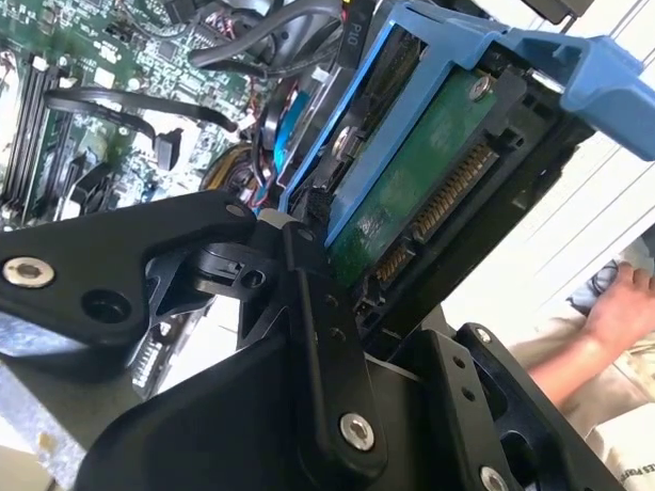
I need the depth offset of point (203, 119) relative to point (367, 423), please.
It's 164 mm deeper.
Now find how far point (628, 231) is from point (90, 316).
That's roughly 501 mm.
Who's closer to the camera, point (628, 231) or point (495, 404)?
It's point (495, 404).
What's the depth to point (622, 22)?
324 mm.
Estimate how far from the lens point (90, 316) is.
64 mm from the camera.
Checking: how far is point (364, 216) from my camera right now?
It's roughly 124 mm from the lens.
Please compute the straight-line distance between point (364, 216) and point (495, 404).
That's roughly 60 mm.
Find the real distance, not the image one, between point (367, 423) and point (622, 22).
Around 395 mm, point to point.
